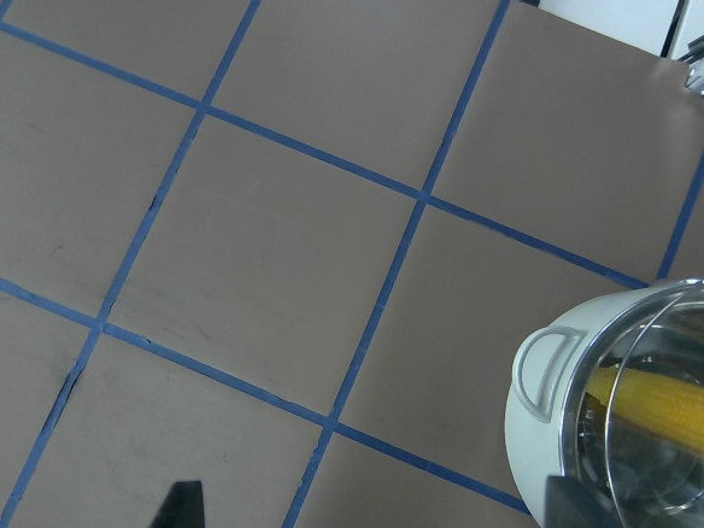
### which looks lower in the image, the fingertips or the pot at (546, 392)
The fingertips.

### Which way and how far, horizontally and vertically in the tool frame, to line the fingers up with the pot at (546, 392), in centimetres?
Right: 15.3 cm / down: 4.6 cm.

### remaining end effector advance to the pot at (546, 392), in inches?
10.0 in.

